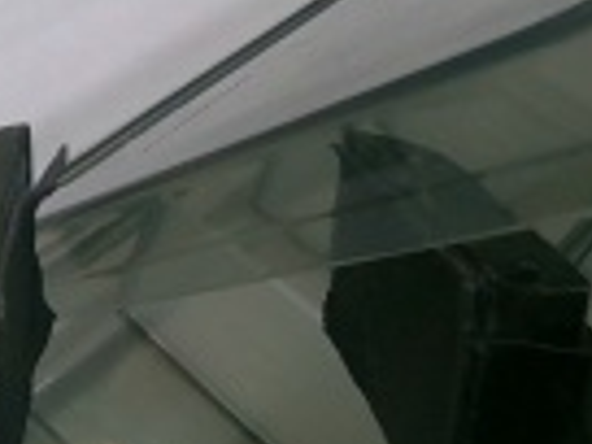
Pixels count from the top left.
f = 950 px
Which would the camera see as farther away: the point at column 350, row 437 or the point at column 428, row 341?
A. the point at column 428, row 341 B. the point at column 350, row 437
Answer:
B
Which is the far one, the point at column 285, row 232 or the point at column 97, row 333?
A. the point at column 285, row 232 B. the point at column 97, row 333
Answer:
B
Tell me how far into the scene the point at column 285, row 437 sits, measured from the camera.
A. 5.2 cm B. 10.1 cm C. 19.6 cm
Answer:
C
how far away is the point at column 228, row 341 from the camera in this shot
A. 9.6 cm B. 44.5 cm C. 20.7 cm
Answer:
C
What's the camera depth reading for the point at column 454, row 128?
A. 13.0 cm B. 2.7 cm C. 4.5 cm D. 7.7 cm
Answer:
D
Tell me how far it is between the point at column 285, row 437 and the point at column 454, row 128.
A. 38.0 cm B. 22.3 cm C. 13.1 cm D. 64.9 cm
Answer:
C
